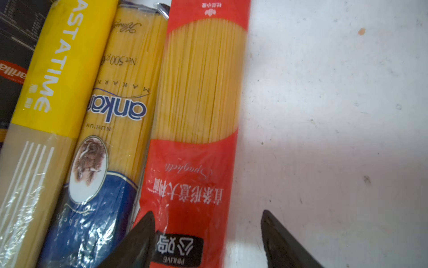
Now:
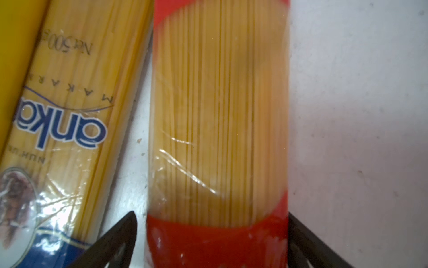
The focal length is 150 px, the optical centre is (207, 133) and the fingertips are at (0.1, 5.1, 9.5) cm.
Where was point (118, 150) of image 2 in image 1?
[152, 122]
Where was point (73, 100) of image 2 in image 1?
[126, 92]
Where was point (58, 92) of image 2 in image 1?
[117, 88]
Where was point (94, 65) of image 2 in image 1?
[137, 71]
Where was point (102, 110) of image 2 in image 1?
[143, 96]
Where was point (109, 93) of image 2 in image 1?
[147, 86]
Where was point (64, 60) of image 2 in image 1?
[120, 70]
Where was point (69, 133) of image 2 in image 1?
[124, 111]
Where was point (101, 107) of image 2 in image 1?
[143, 95]
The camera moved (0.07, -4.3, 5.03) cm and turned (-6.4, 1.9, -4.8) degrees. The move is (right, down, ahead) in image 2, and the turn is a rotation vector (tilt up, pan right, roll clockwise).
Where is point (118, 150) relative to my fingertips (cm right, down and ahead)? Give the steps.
In image 1: (152, 122)
Lens distortion: small
Without the rotation = (152, 122) rotated by (6.4, -1.9, 4.8) degrees = (147, 100)
Shift in y = 100 − 150 = -50 px
Pixels from centre = 100 − 133 = -33 px
Depth = (focal length × move down − pixels from centre × move ahead) ÷ shift = (150 × (-4.3) − (-33) × 5.03) ÷ (-50) = (-645 − (-165.99)) ÷ (-50) = -479.01 ÷ (-50) = 9.6 cm
Right of the camera = (x − centre x) × depth ÷ focal length = (118 − 207) × 9.6 ÷ 150 = -5.7 cm
Down from the camera = (y − centre y) × depth ÷ focal length = (150 − 133) × 9.6 ÷ 150 = 1.1 cm
Offset = (right, down, depth) − fingertips = (-5.7, 1.1, 9.6) − (0.1, 5.1, 9.5) = (-5.8, -4.0, 0.1) cm
Is that point where the fingertips would close? no
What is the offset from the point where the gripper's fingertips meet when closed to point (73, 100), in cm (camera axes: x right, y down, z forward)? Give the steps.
In image 1: (126, 92)
Lens distortion: small
Without the rotation = (126, 92) rotated by (6.4, -1.9, 4.8) degrees = (121, 65)
Shift in x = 121 − 73 = 48 px
Pixels from centre = 121 − 207 = -86 px
Depth = (focal length × move right − pixels from centre × move ahead) ÷ shift = (150 × 0.07 − (-86) × 5.03) ÷ 48 = (10.5 − (-432.58)) ÷ 48 = 443.08 ÷ 48 = 9.2 cm
Right of the camera = (x − centre x) × depth ÷ focal length = (73 − 207) × 9.2 ÷ 150 = -8.2 cm
Down from the camera = (y − centre y) × depth ÷ focal length = (100 − 133) × 9.2 ÷ 150 = -2.0 cm
Offset = (right, down, depth) − fingertips = (-8.2, -2.0, 9.2) − (0.1, 5.1, 9.5) = (-8.3, -7.1, -0.3) cm
Is that point where the fingertips would close? no
